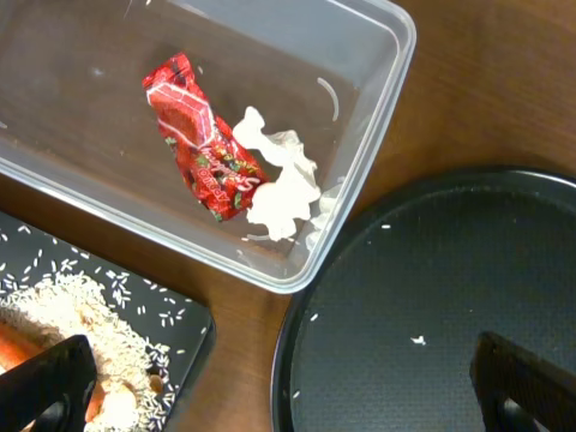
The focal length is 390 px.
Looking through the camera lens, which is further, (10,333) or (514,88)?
(514,88)

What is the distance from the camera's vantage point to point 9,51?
0.317m

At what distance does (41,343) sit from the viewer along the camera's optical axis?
30.3cm

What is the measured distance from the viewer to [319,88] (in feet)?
1.072

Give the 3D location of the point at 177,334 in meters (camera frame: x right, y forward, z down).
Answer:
(-0.089, 0.311, 0.095)

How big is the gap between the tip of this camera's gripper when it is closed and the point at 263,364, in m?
0.240

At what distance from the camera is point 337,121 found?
32.7 cm

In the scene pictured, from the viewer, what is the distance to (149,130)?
0.320 meters

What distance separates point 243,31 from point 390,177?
17.4cm

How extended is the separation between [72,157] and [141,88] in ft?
0.262

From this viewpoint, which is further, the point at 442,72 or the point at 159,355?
the point at 442,72

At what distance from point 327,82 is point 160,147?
149 millimetres

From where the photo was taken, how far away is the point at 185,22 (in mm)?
325

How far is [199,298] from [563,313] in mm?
305

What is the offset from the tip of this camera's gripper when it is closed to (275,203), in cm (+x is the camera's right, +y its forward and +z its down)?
(-0.8, 20.1, -4.3)

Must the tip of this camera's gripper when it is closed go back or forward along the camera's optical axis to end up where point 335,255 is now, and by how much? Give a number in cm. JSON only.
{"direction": "forward", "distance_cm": 22.1}

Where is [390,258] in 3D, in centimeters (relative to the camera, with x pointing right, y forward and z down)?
(8.5, 32.2, 3.5)

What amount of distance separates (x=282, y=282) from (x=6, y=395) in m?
0.166

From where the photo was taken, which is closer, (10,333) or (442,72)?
(10,333)

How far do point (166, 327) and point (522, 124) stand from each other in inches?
13.62

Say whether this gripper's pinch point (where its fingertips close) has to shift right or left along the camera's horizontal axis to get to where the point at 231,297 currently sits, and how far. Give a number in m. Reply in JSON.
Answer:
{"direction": "left", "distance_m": 0.045}

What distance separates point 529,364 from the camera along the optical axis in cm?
7.5

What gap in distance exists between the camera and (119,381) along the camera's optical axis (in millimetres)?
304

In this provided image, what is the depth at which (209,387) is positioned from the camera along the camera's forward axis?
0.314m

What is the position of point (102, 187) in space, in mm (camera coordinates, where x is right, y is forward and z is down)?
(-150, 313, -23)
